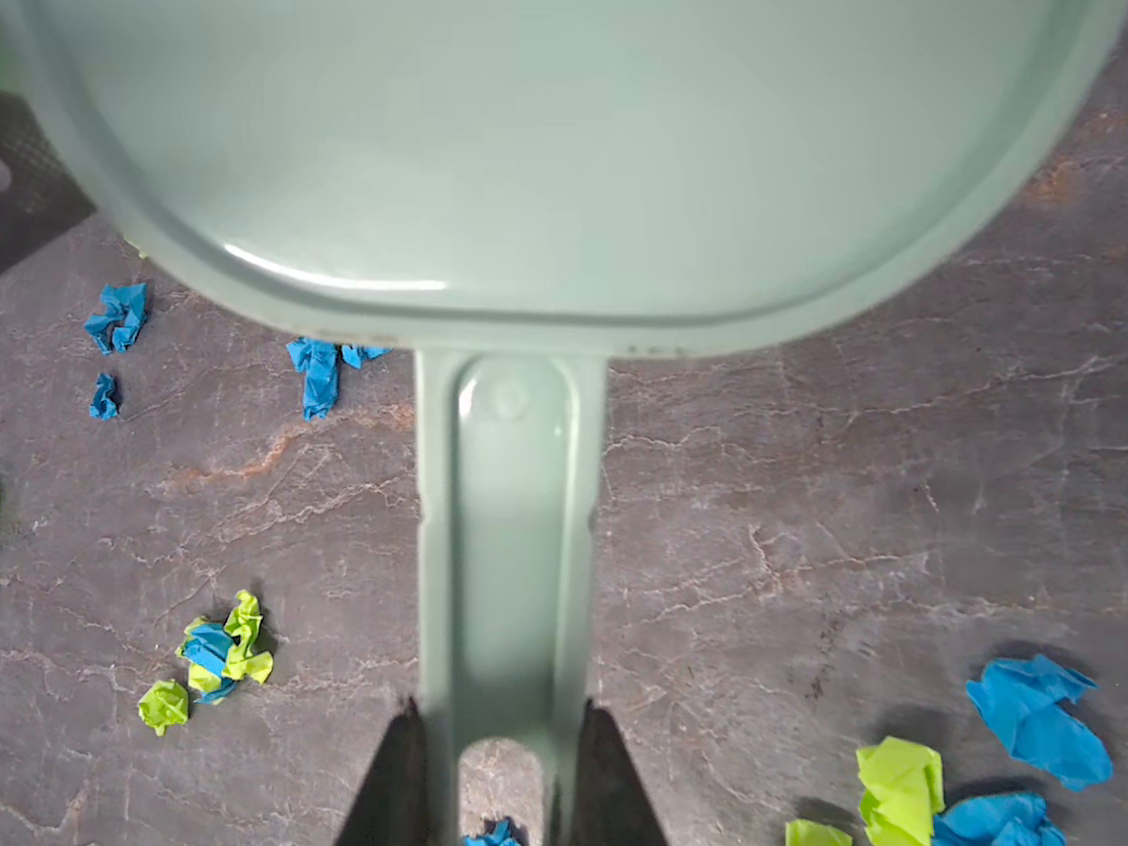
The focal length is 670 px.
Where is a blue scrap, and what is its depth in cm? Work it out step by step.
Location: (1019, 692)
Edges: (1022, 761), (1072, 671)
Size in the image = sqrt((1072 - 1022)**2 + (761 - 671)**2) = 103 px
Physical size ~ 2.6 cm
Depth = focal length * physical size / size in the image = 670 * 2.6 / 103 = 16.9 cm
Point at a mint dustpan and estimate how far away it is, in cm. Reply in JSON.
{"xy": [526, 87], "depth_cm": 6.6}
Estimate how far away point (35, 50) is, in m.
0.07
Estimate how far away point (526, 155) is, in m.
0.07
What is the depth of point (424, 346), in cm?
7.5
